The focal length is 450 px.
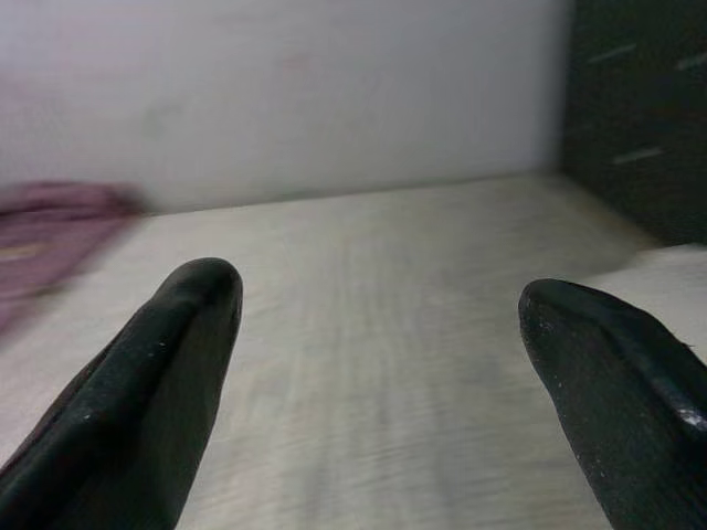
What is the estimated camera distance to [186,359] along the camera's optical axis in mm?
70

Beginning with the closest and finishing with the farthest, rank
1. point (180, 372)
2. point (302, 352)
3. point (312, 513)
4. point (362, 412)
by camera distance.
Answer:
point (180, 372) → point (312, 513) → point (362, 412) → point (302, 352)

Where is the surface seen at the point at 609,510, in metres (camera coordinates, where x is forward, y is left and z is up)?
(0.073, -0.042, -0.040)

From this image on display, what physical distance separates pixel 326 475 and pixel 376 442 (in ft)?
0.245

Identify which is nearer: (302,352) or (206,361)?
(206,361)

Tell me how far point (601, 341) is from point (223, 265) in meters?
0.075

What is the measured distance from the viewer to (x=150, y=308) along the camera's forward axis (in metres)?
0.075

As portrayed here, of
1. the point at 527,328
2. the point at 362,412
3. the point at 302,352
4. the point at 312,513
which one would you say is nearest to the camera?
the point at 527,328

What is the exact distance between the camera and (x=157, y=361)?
64mm

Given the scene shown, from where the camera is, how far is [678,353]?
6.6 centimetres

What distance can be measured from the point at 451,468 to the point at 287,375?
28.2cm

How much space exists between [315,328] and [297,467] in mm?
280

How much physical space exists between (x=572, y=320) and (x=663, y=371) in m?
0.020

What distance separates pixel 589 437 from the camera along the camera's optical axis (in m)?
0.077

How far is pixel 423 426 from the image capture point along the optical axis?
22.91 inches

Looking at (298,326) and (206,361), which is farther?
(298,326)

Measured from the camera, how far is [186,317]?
73 mm

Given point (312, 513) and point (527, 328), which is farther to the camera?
point (312, 513)

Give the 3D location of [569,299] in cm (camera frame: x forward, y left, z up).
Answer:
(8.8, -4.3, -0.7)

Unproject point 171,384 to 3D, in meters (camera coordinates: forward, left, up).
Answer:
(0.065, 0.026, -0.018)

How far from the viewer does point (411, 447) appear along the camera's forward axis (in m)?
0.555

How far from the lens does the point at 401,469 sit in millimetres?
530

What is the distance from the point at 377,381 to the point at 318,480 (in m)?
0.175
